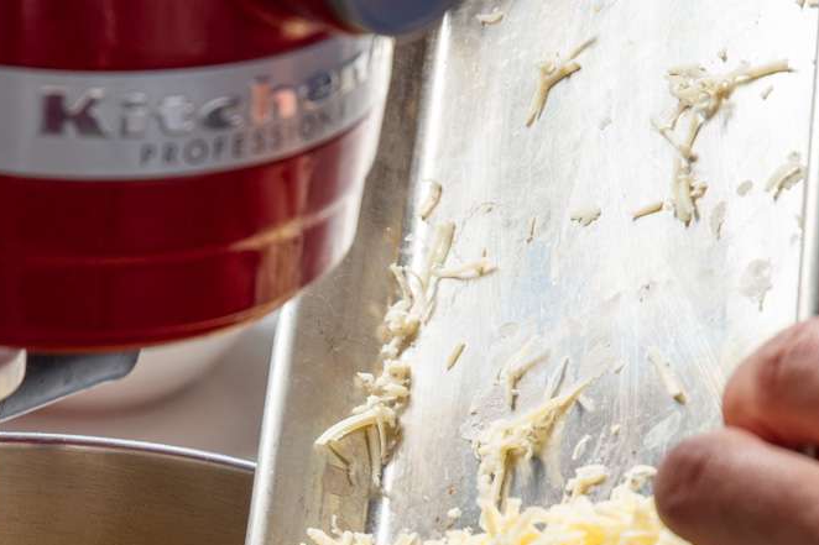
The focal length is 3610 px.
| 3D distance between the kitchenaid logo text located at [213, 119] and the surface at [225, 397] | 0.536 m |
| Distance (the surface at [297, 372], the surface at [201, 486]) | 0.046 m |
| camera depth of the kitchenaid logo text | 0.568 m |
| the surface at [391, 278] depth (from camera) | 0.752 m |
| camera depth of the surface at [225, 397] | 1.103 m |
